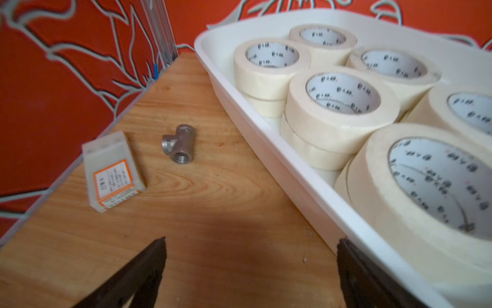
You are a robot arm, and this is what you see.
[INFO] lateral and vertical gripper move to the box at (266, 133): Right: 1.4 centimetres / up: 3.8 centimetres.
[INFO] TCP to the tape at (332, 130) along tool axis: 9.9 centimetres.
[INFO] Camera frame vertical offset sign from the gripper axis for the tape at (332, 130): Up.
